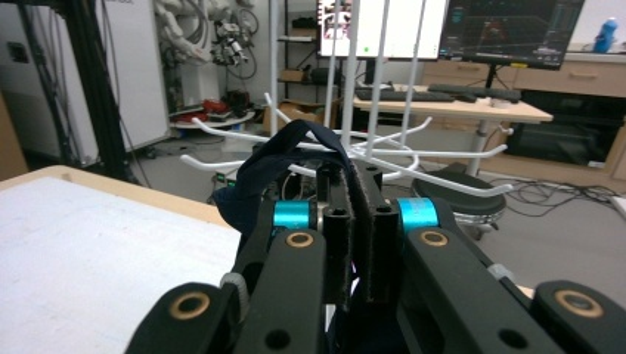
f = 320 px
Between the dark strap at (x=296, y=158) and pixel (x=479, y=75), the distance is 8 ft.
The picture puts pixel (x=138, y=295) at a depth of 1 ft.
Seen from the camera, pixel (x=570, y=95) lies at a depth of 7 ft.
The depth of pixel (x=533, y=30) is 5 ft.
